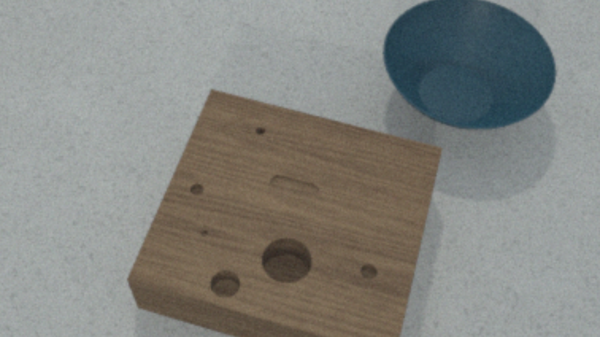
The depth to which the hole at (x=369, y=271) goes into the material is 0.6cm.
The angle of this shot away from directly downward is 34 deg.
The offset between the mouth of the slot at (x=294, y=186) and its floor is 0.3cm.
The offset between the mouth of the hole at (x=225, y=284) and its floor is 1.2cm.
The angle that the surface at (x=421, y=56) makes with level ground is 45 deg.
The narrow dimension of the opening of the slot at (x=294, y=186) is 1.1cm.
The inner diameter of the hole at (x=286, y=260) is 2.9cm.
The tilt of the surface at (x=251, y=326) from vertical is 0 deg.
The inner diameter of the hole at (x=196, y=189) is 0.8cm.
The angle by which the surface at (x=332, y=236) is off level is 0 deg.
